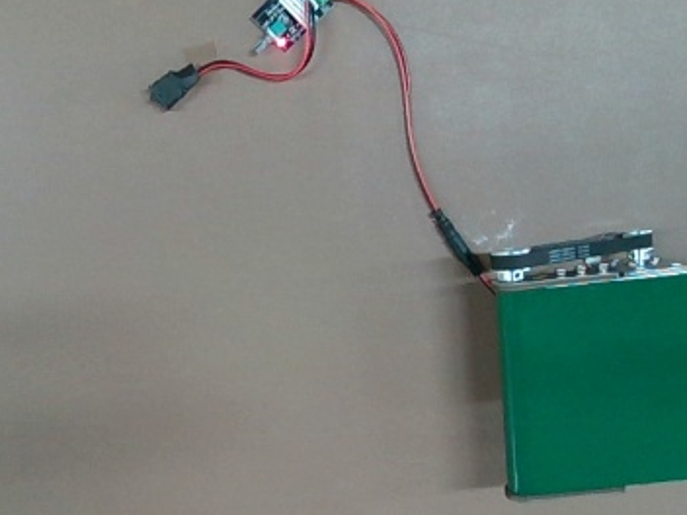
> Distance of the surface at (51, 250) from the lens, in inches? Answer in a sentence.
The camera is separated from the surface at (51, 250) by 22.0 inches.
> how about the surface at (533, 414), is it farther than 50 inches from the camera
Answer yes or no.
no
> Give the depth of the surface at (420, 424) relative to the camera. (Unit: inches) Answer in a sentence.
The distance from the camera to the surface at (420, 424) comes out to 23.8 inches.
